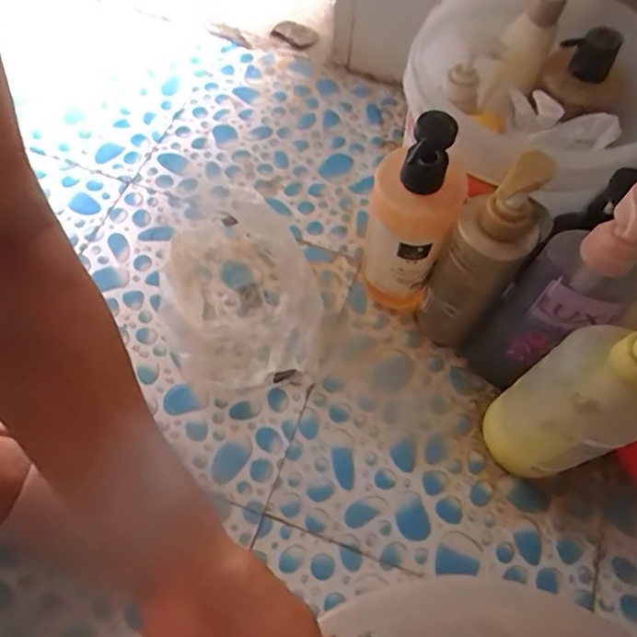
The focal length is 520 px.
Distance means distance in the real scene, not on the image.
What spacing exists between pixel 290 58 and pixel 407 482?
614 mm

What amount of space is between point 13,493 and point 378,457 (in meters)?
0.317

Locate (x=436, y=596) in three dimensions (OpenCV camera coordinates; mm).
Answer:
(100, 236, 442)

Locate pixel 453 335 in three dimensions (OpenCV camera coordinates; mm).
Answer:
(143, 18, 554)

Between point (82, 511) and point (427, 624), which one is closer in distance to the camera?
point (82, 511)

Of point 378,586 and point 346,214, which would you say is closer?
point 378,586

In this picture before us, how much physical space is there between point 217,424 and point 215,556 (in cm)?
27.1

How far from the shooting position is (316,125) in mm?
713

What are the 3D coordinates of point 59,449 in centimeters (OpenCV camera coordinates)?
(-13.2, 6.7, 26.7)

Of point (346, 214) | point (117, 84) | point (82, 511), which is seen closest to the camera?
point (82, 511)

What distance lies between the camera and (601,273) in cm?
37.7

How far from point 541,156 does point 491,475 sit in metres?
0.309

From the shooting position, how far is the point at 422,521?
19.32 inches

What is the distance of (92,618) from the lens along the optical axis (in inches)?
17.26

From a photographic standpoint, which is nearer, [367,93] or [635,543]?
[635,543]

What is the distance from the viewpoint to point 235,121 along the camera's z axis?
70.8cm

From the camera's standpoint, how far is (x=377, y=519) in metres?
0.487

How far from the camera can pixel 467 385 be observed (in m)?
0.561

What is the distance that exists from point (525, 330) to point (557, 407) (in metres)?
0.086

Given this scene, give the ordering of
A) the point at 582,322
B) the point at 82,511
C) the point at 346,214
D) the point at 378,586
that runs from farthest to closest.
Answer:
the point at 346,214 → the point at 378,586 → the point at 582,322 → the point at 82,511

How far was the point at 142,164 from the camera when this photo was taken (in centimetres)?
66.4

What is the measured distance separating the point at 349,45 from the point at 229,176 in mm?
251

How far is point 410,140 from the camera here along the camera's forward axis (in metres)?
0.522
